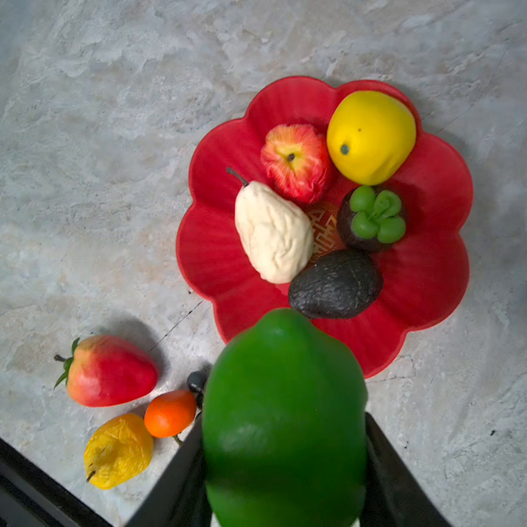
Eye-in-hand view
Write the position of the dark mangosteen relative to the camera as x, y, z, in cm, using the axes x right, y down, z forward.
[6.9, -3.1, 23.9]
Relative to the camera, where is the yellow lemon? Axes are x right, y down, z forward; units are cm.
[6.2, -8.5, 21.7]
Relative to the camera, where is the red apple? Axes are x right, y down, z forward; units are cm.
[0.9, -7.7, 24.8]
